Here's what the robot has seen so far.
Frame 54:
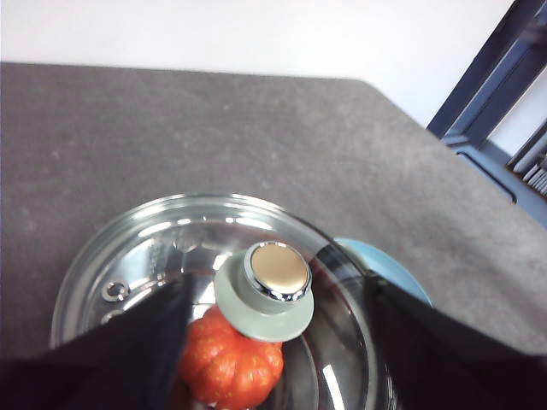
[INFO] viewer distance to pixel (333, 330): 34.5 centimeters
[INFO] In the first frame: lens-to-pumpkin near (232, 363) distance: 27.7 centimeters
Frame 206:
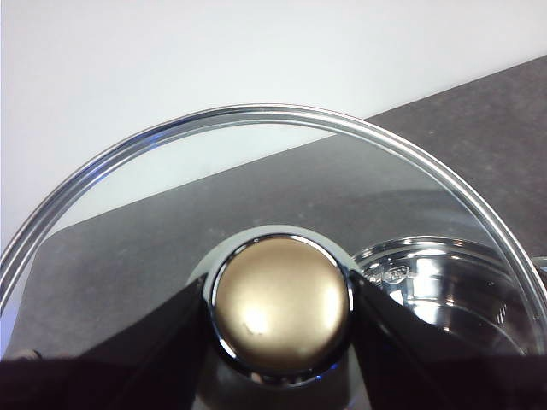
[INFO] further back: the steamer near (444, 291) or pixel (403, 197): Pixel (403, 197)
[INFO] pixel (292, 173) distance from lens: 79.5 centimeters
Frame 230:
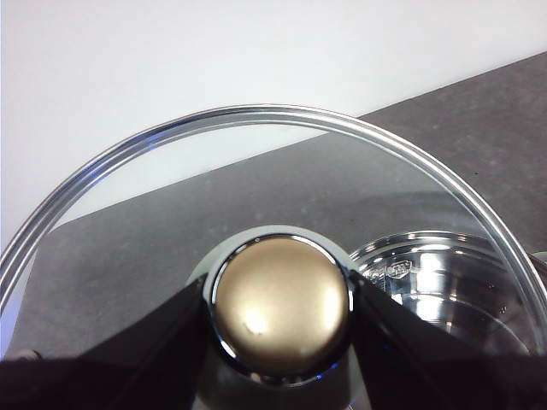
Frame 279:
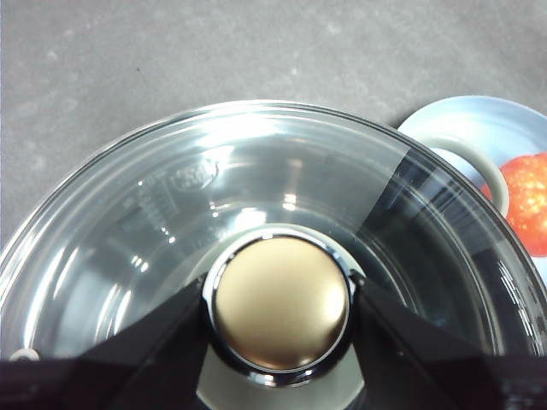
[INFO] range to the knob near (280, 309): 10.5 centimeters
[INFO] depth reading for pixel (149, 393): 8.0 centimeters
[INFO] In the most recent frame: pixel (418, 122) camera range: 36.0 centimeters
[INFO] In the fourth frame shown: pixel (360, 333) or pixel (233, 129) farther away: Pixel (233, 129)
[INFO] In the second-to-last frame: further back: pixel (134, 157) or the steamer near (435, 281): The steamer near (435, 281)
